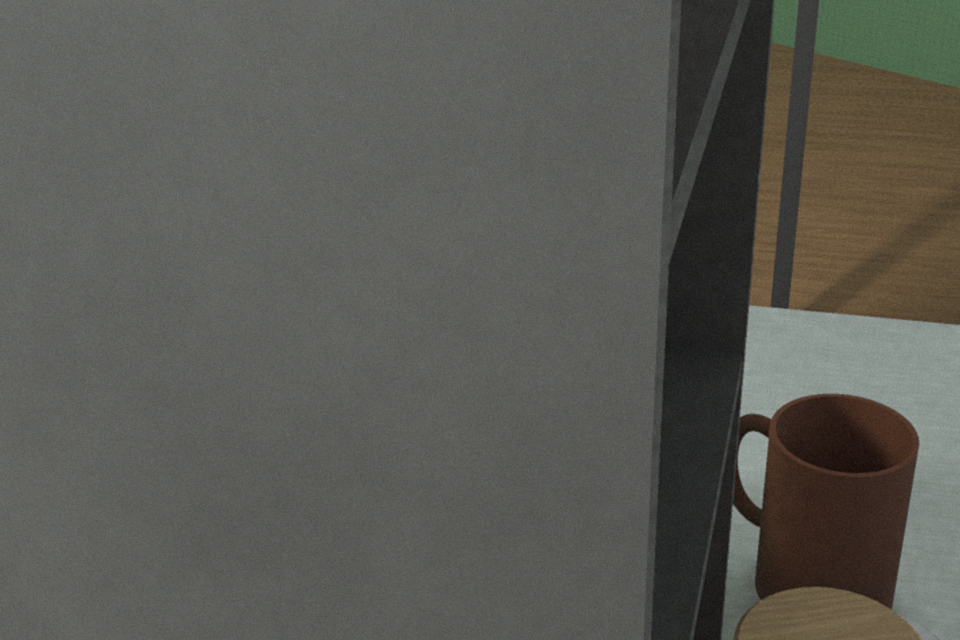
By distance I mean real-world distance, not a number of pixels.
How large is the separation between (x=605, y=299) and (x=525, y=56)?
45 mm

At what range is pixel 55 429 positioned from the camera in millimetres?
281

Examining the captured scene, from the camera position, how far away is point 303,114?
228 millimetres

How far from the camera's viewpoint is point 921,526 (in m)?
0.792

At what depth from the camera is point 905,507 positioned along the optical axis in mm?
690

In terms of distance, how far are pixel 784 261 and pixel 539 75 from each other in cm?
248.7

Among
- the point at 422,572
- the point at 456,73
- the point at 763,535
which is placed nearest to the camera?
the point at 456,73

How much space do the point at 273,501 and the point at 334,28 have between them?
0.337ft

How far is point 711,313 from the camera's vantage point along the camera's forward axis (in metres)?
0.561

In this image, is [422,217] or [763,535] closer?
[422,217]

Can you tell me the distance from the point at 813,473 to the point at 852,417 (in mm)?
72

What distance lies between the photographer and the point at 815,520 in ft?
2.240

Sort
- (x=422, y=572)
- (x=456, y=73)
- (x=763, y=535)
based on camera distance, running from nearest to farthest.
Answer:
(x=456, y=73), (x=422, y=572), (x=763, y=535)

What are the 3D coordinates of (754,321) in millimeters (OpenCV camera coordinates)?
(205, 1, 1003)

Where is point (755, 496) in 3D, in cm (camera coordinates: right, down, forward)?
(16.8, 10.8, 82.1)

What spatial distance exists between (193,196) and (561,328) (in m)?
0.070

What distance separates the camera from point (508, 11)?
210 mm

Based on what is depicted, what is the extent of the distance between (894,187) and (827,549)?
2.887 m

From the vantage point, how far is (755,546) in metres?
0.780

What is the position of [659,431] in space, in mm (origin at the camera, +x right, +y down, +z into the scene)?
(34, 21, 254)

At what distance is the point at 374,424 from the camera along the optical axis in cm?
25.8

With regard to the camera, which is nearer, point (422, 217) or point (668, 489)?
point (422, 217)

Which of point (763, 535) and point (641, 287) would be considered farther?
point (763, 535)
